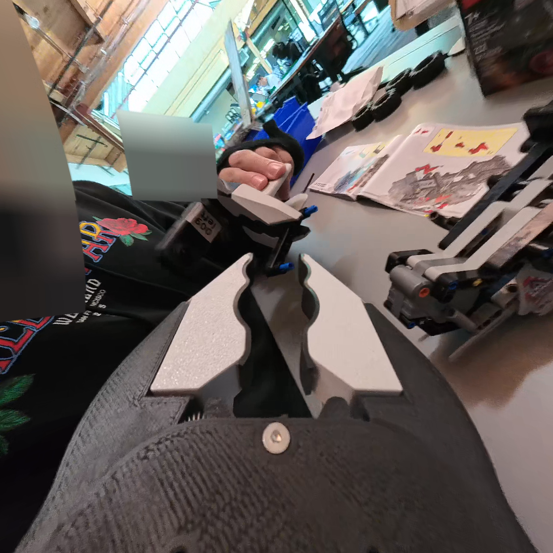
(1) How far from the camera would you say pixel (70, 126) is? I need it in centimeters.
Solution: 420.5 centimeters or so.
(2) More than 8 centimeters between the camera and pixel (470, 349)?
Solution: yes
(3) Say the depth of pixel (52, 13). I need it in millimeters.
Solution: 3161 millimeters.
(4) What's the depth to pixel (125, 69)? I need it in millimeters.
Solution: Close to 4722 millimeters.
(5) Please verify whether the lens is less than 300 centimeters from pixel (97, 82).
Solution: no
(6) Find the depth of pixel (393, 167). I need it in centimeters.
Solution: The depth is 33.5 centimeters.
